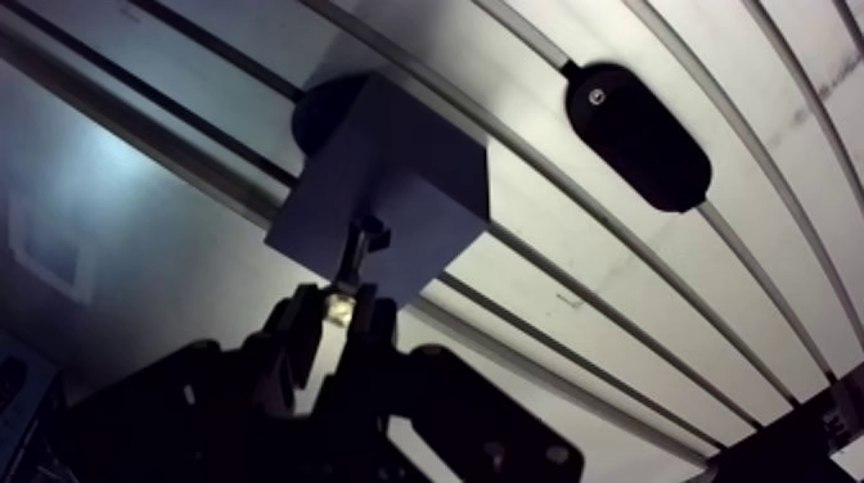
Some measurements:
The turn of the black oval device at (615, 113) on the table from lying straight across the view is 37 degrees.
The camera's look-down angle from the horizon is 52 degrees.
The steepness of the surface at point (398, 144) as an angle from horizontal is 89 degrees.
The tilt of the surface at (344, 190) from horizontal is 1 degree.
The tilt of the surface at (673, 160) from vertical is 80 degrees.
